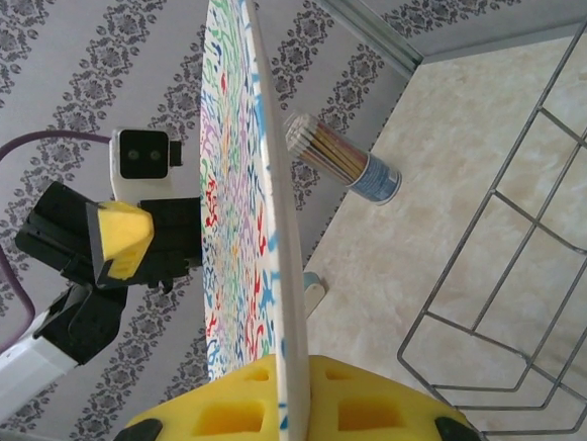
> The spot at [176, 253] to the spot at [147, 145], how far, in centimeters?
About 9.4cm, straight-line.
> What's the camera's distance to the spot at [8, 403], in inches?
Looks like 15.4in.
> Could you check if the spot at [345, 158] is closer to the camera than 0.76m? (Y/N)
Y
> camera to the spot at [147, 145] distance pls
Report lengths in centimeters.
It's 33.1cm away.
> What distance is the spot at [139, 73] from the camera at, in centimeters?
Maybe 67.0cm.
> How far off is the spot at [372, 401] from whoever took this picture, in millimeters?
About 70mm.
